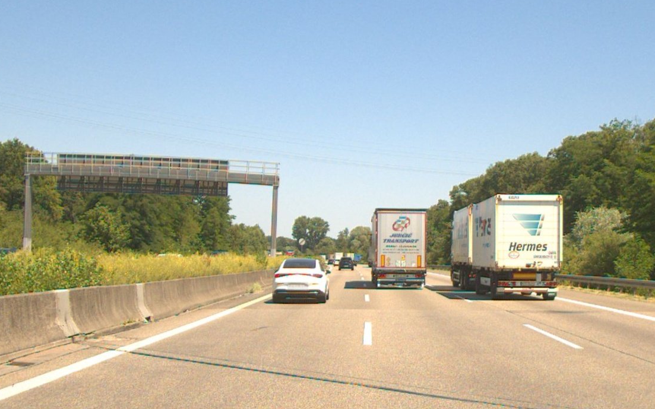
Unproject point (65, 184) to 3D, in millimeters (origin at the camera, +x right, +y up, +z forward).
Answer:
(-20742, 1482, 77418)

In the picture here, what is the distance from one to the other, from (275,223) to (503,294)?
41.5m

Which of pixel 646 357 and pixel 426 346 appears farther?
pixel 426 346

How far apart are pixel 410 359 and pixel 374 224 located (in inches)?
1285

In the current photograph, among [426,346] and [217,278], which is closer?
[426,346]

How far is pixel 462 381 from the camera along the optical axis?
38.6ft

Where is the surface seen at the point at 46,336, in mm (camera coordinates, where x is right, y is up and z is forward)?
(-4472, -2008, 15475)

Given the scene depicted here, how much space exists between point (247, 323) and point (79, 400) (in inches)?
445

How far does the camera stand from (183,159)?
252ft

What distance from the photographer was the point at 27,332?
14.8m

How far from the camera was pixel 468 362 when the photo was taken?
46.4 ft

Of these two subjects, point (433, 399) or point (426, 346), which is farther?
point (426, 346)

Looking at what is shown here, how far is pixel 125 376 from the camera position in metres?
12.0

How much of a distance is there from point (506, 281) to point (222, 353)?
2146 centimetres

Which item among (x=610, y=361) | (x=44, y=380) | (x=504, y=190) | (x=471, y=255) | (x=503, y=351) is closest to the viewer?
(x=44, y=380)

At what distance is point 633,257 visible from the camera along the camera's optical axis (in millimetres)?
45232

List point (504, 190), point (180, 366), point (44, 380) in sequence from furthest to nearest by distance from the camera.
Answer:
point (504, 190)
point (180, 366)
point (44, 380)

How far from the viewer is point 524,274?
3478 centimetres

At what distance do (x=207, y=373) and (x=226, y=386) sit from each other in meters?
1.27

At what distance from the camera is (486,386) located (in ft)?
36.7

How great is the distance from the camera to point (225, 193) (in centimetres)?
7674

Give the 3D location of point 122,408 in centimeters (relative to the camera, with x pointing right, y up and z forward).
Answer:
(-202, -192, 952)

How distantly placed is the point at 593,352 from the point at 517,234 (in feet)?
64.2
